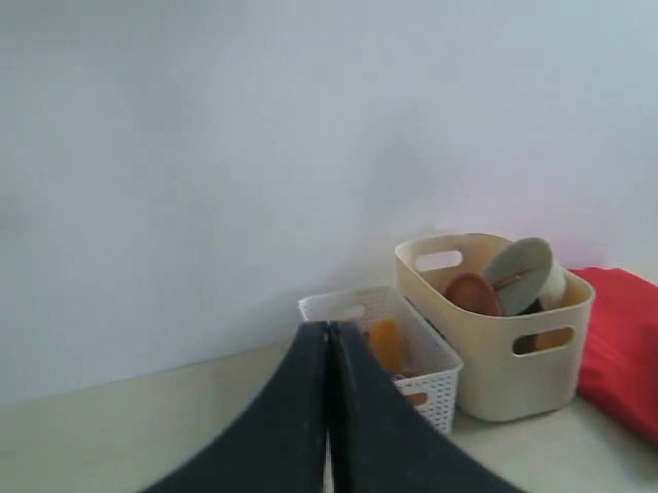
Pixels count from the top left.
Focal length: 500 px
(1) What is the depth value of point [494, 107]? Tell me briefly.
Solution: Approximately 75.4cm.
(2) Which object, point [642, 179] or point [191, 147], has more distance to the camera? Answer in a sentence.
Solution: Point [642, 179] is the farther one.
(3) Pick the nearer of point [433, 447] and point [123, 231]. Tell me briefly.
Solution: point [433, 447]
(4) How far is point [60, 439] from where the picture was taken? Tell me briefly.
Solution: Maybe 59.7cm.
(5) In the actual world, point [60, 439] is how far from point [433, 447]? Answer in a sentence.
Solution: They're about 65.9cm apart.
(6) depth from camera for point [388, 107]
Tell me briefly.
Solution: Around 69.7cm.
